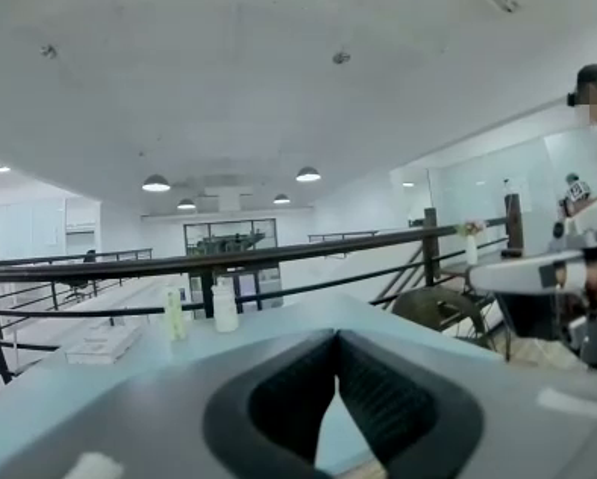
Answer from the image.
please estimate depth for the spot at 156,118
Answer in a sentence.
The image puts the spot at 156,118 at a depth of 4.02 m.
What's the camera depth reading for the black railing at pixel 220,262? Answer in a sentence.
The estimated depth of the black railing at pixel 220,262 from the camera is 1.09 m.
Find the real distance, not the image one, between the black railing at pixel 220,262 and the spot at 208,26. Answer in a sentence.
The segment joining the black railing at pixel 220,262 and the spot at 208,26 has a length of 3.07 m.
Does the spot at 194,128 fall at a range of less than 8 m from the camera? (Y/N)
Y
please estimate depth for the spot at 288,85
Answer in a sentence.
The camera is separated from the spot at 288,85 by 3.56 m.
